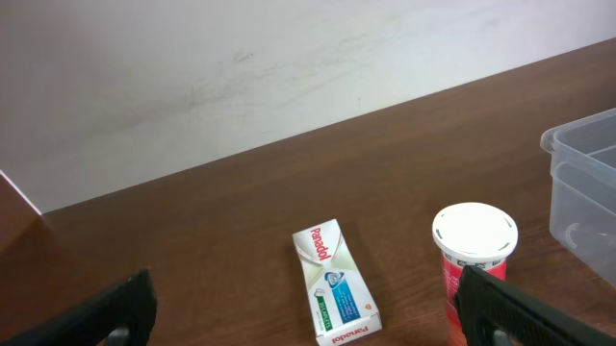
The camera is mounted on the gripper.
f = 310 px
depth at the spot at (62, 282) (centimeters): 43.0
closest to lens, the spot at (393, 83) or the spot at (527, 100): spot at (527, 100)
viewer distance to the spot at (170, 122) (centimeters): 59.2
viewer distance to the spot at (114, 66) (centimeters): 53.5
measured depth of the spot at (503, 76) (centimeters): 58.7
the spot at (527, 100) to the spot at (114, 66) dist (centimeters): 68.7
